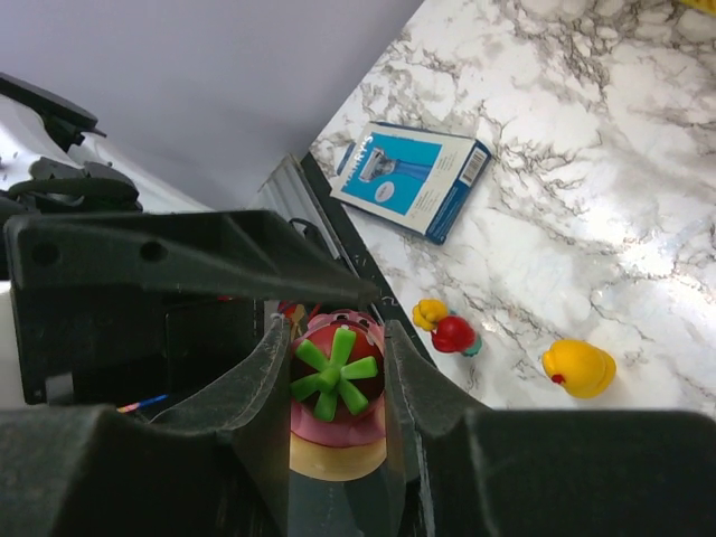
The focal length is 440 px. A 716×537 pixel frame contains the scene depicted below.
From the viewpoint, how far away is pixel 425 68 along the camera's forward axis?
0.60 meters

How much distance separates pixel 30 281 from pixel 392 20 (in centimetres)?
68.8

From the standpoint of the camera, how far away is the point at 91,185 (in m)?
0.27

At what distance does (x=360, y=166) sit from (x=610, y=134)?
11.57 inches

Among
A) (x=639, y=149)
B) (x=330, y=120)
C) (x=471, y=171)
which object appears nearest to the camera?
(x=639, y=149)

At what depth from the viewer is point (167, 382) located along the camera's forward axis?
19.7 cm

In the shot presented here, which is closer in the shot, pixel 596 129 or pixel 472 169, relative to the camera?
pixel 596 129

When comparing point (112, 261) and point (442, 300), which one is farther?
point (442, 300)

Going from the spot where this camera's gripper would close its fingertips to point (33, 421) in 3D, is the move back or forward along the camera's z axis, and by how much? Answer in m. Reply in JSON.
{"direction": "back", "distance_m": 0.116}

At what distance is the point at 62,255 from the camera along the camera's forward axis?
14.6 centimetres

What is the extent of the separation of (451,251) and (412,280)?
0.06 metres

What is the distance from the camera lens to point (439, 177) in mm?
475

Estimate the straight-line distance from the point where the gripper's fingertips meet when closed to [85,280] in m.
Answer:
0.09

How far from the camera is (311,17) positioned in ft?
2.12

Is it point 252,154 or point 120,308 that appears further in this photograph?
point 252,154

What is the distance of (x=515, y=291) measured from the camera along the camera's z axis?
405 mm

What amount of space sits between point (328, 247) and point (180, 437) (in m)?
0.59

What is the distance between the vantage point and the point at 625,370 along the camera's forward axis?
32.4cm

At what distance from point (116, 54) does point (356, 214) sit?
0.39 metres

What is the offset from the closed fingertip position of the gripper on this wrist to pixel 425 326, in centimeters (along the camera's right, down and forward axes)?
(6.6, 3.2, 25.9)

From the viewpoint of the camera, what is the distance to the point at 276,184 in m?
0.78

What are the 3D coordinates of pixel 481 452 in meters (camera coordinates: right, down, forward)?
(0.009, 0.014, 0.033)

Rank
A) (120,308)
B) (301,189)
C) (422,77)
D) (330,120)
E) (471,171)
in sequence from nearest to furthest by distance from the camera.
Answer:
1. (120,308)
2. (471,171)
3. (422,77)
4. (301,189)
5. (330,120)

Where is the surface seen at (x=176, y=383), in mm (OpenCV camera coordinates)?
(-84, 51, 199)

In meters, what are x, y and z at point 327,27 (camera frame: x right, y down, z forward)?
(-0.051, -0.369, 0.661)

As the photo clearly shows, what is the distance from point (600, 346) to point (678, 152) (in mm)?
166

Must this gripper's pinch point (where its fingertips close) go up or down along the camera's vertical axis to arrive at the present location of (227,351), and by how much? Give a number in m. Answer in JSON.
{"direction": "down", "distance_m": 0.020}
